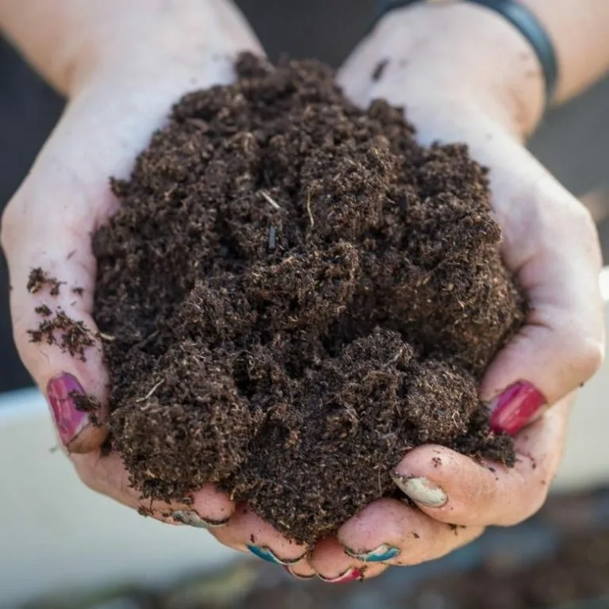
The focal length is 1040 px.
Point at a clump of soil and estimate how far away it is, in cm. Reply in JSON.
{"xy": [300, 301], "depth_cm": 28.7}
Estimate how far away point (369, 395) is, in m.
0.282
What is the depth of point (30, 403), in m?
0.414
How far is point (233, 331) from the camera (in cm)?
28.8
